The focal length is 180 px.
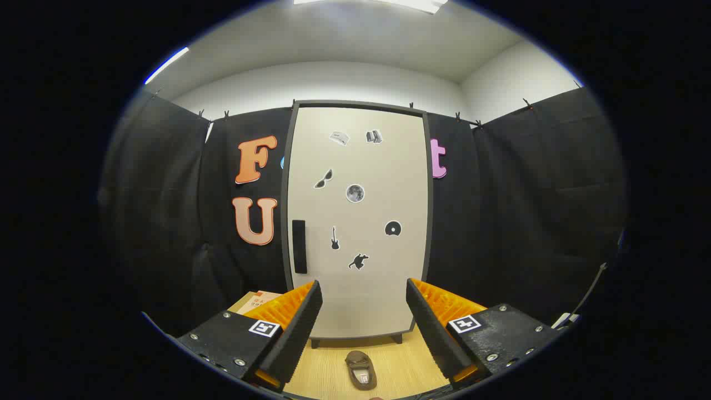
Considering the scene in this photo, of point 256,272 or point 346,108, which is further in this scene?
point 256,272

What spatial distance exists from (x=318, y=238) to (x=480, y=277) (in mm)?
1039

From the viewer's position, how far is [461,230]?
100.2 cm

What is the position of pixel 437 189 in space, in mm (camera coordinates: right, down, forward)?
(469, -123, 1035)

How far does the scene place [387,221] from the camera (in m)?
0.427

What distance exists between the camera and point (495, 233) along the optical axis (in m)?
0.809

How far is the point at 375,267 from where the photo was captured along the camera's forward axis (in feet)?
1.388

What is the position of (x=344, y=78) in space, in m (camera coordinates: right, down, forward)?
(-0.123, -1.153, 1.074)

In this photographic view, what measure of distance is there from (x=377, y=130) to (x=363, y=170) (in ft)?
0.417

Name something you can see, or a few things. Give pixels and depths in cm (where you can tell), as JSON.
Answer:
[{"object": "dark vertical handle", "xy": [299, 246], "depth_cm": 38.8}, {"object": "single brown shoe", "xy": [361, 370]}, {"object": "cardboard box", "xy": [258, 300]}, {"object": "light wooden floor", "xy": [405, 366]}, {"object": "shoe cabinet", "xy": [356, 222], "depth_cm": 41.6}, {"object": "black cloth wall", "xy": [500, 211], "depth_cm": 79.0}]

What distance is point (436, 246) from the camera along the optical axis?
1.020 meters

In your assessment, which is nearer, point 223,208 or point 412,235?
point 412,235

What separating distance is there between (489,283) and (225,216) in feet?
5.214

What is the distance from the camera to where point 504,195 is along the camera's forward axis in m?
0.758

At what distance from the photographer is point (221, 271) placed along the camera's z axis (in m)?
0.811

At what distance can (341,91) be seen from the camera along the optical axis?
1.064m

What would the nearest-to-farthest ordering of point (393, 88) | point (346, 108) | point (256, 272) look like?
point (346, 108)
point (256, 272)
point (393, 88)

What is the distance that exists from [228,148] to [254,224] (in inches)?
22.34
